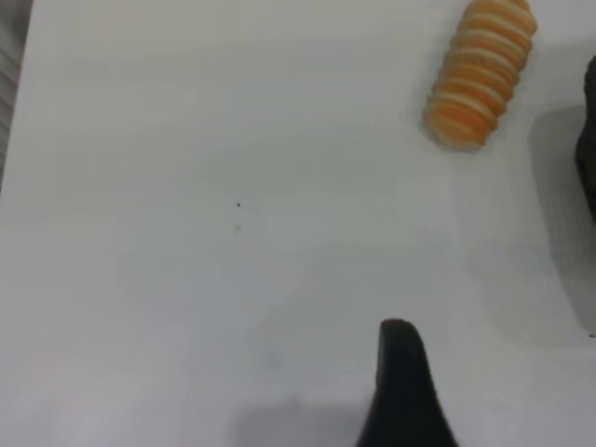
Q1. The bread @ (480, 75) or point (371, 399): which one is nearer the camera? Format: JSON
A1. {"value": "point (371, 399)"}

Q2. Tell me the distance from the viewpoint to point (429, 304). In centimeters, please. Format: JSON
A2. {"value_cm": 45}

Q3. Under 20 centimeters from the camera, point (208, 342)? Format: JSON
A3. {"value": false}

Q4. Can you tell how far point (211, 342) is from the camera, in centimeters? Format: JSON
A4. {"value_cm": 46}

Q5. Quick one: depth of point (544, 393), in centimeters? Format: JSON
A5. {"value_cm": 43}

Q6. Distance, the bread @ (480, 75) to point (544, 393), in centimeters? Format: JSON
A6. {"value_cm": 25}

